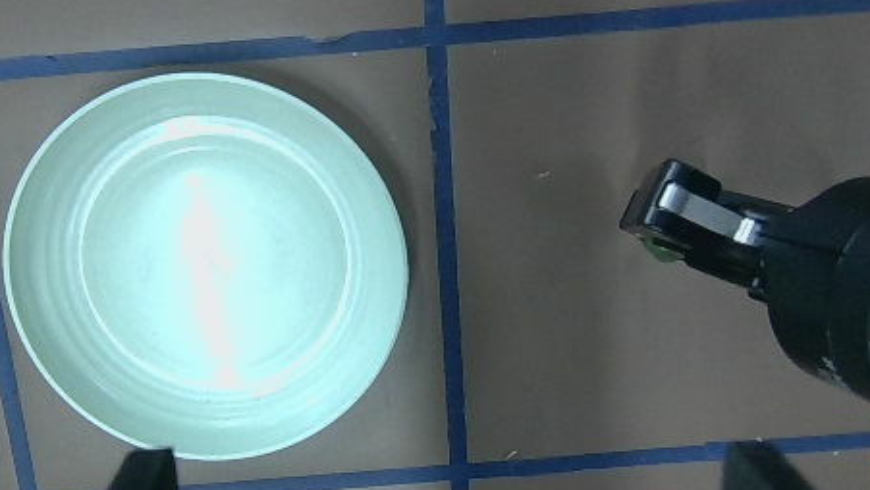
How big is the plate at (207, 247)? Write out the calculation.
Actual size ≈ 19.6 cm
Edges: (6, 266), (406, 266)
Size in pixels = 406 - 6 = 400 px
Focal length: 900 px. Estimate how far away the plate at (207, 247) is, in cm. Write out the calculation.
Distance = focal length · actual size / size in pixels = 900 · 19.6 / 400 = 44.1 cm
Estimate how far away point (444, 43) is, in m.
0.44
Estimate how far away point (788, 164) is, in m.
0.46
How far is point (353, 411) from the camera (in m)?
0.49
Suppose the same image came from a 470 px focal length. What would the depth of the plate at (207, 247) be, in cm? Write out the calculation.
Distance = focal length · actual size / size in pixels = 470 · 19.6 / 400 = 23.0 cm
